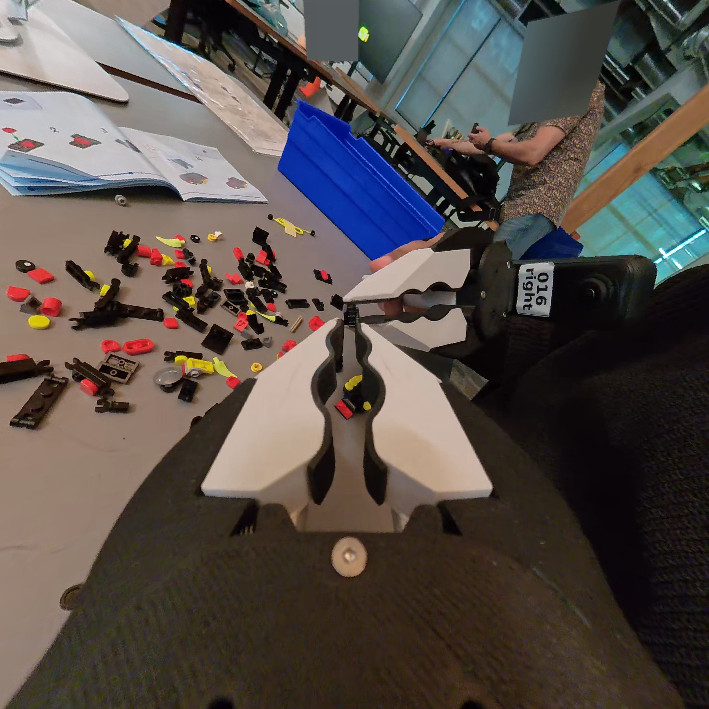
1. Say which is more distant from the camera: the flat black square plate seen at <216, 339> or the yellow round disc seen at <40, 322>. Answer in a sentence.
I'd go with the flat black square plate.
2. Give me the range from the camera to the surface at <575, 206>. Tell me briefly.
Maybe 231.3 centimeters.
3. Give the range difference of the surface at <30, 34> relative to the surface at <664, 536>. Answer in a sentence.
The gap is 14.9 centimeters.
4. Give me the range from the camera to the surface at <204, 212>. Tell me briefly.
Estimated at 31.5 centimeters.
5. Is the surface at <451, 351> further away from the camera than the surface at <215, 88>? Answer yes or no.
no
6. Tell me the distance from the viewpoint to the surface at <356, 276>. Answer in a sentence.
It's about 44.7 centimeters away.
